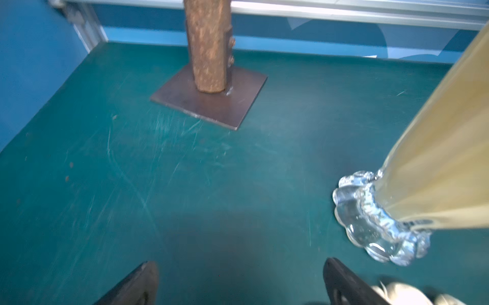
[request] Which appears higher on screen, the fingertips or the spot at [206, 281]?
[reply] the fingertips
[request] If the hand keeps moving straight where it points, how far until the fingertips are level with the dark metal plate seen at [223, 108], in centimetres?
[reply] approximately 19.0 centimetres
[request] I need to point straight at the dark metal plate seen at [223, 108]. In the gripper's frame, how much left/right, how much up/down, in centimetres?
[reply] 2.7 centimetres to the left, 4.2 centimetres up
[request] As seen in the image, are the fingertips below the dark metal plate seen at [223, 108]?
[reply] yes
